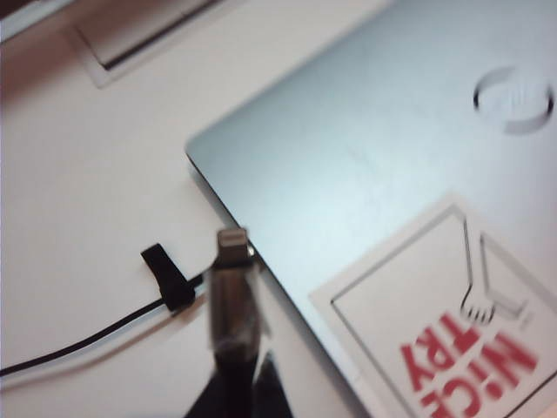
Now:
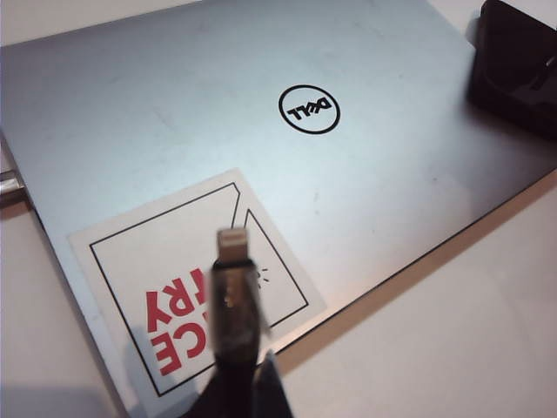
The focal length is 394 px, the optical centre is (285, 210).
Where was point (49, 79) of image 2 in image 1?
[246, 148]
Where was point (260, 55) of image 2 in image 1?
[436, 60]
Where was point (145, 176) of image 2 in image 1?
[359, 221]
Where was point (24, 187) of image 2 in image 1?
[255, 252]
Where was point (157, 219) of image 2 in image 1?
[385, 264]
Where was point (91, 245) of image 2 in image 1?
[333, 301]
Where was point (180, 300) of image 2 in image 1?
[438, 352]
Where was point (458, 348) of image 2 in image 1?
out of view
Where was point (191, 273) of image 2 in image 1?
[442, 319]
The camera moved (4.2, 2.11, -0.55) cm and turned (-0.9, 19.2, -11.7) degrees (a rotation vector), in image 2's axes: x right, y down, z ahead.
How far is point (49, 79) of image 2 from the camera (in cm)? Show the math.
Match in image 1: (246, 148)
Lens distortion: small
Corrected for the turn = (246, 148) rotated by (0.9, -19.2, 11.7) degrees = (119, 114)
Shift in x = 119 − 49 = 70 px
Pixels from centre = 119 − 285 = -166 px
Depth = (focal length × move right − pixels from centre × move ahead) ÷ shift = (394 × 4.2 − (-166) × (-0.55)) ÷ 70 = (1654.8 − 91.3) ÷ 70 = 1563.5 ÷ 70 = 22.3 cm
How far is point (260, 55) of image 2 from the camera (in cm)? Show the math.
Match in image 1: (436, 60)
Lens distortion: small
Corrected for the turn = (436, 60) rotated by (0.9, -19.2, 11.7) degrees = (324, 83)
Shift in x = 324 − 260 = 64 px
Pixels from centre = 324 − 285 = 39 px
Depth = (focal length × move right − pixels from centre × move ahead) ÷ shift = (394 × 4.2 − 39 × (-0.55)) ÷ 64 = (1654.8 − (-21.45)) ÷ 64 = 1676.25 ÷ 64 = 26.2 cm
